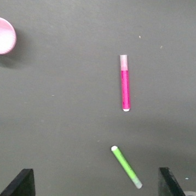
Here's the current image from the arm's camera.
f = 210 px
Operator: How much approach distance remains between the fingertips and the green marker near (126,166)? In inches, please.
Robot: ~14.3 in
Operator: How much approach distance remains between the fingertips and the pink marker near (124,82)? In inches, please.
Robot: ~13.4 in
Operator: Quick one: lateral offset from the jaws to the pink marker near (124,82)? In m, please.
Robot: 0.042 m to the right
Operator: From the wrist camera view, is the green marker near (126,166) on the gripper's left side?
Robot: No
